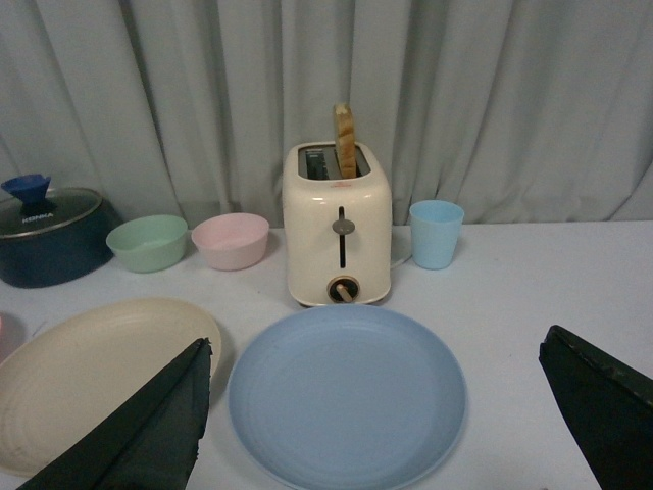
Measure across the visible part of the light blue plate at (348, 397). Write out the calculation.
Physical size ≈ 21.7 cm
Edge pixels: (229, 397), (465, 397)
Size in pixels = 465 - 229 = 236 px
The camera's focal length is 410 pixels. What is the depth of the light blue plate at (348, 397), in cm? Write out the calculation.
Distance from the camera = focal length · physical size / size in pixels = 410 · 21.7 / 236 = 37.7 cm
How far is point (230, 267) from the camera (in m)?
0.595
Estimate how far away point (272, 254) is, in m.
0.637
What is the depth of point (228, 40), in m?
0.522
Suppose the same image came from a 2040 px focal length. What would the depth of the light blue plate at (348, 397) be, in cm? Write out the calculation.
Distance from the camera = focal length · physical size / size in pixels = 2040 · 21.7 / 236 = 187.6 cm
